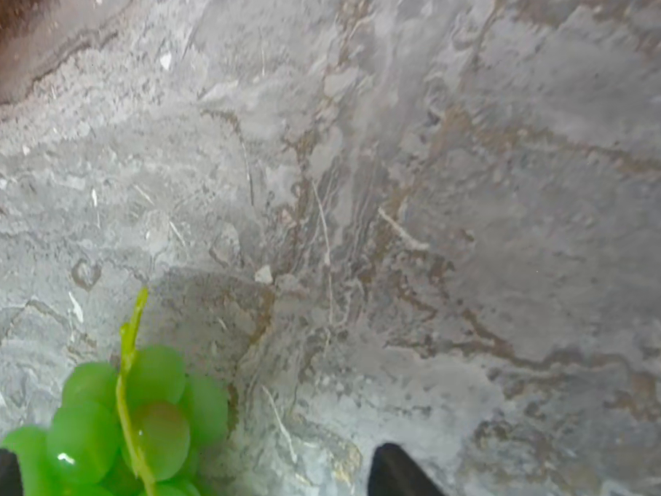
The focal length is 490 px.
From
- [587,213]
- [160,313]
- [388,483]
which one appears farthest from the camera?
[160,313]

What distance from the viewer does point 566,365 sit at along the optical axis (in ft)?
0.495

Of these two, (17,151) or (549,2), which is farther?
(17,151)

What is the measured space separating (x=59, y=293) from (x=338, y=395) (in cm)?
11.4

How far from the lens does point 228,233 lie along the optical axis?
0.168 meters

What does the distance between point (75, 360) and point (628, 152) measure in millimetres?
187

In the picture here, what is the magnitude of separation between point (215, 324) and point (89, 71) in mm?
112

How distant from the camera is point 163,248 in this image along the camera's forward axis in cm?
17.3

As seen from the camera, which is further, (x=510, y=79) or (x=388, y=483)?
(x=510, y=79)

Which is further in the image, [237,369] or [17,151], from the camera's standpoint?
[17,151]

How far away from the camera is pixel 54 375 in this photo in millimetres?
180

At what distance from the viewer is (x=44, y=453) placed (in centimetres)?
11.4

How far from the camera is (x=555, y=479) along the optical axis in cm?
15.1

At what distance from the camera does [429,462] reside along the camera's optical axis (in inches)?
6.13

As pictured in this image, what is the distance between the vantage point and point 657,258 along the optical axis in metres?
0.148

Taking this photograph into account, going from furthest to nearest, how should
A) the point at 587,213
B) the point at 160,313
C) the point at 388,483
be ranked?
the point at 160,313 → the point at 587,213 → the point at 388,483

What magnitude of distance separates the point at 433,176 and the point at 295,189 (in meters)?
0.041

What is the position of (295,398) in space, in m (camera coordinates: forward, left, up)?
(0.163, 0.013, -0.044)

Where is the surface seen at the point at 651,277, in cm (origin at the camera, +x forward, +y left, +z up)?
(14.8, -7.5, -0.5)

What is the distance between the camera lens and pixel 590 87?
0.495 ft

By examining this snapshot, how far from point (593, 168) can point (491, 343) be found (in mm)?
50

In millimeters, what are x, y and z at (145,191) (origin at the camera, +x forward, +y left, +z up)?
(175, 70, 20)

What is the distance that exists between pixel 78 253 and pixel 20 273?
0.105ft
